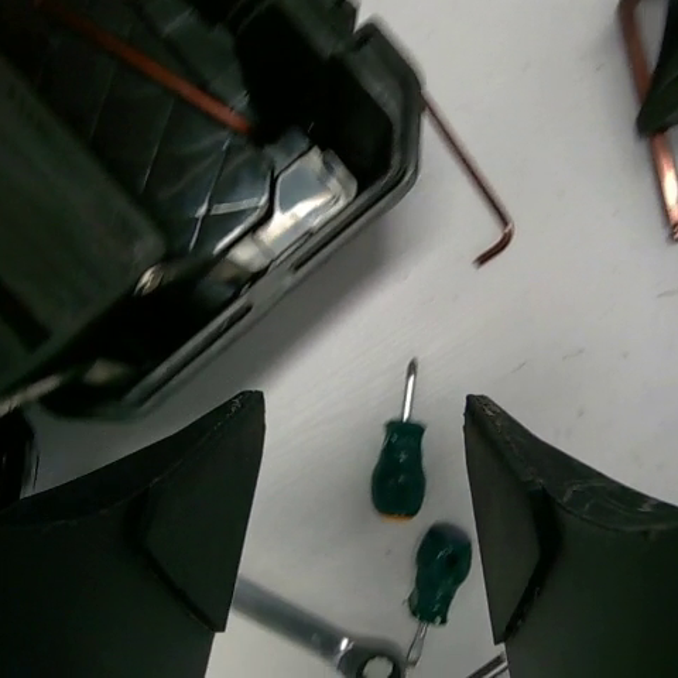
Operator: Left of the end effector or right of it, where's the green screwdriver at (397, 480)?
(a) left
(b) right
Robot: b
Operator: How far are the fingers' ends from the longer wrench at (359, 657)?
(a) 43.6 centimetres
(b) 26.8 centimetres
Robot: b
Operator: What's the depth to the green screwdriver at (397, 480)?
(a) 17.6 centimetres
(b) 61.9 centimetres
(c) 33.0 centimetres
(d) 9.3 centimetres
Robot: c
